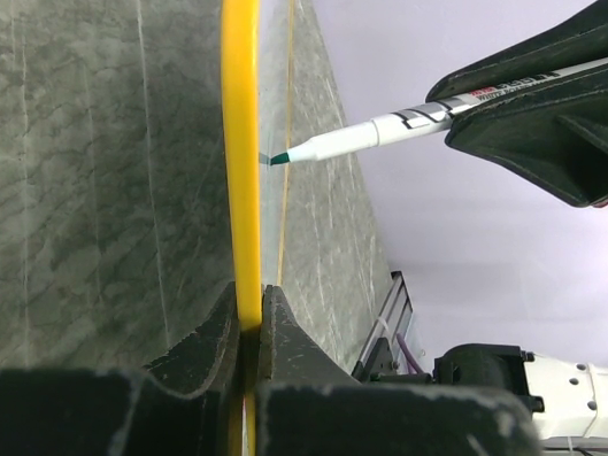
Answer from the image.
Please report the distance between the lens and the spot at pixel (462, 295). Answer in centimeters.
71.9 cm.
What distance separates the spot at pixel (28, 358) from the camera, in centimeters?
16.3 cm.
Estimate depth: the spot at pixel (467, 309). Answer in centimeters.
72.4 cm.
